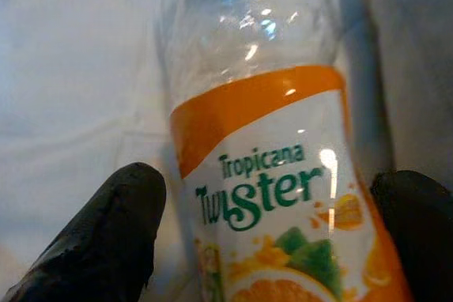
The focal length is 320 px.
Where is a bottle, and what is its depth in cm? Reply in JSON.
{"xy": [300, 267], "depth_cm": 6.8}
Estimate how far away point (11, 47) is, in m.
0.115
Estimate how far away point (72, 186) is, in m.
0.103
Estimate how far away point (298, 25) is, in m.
0.096
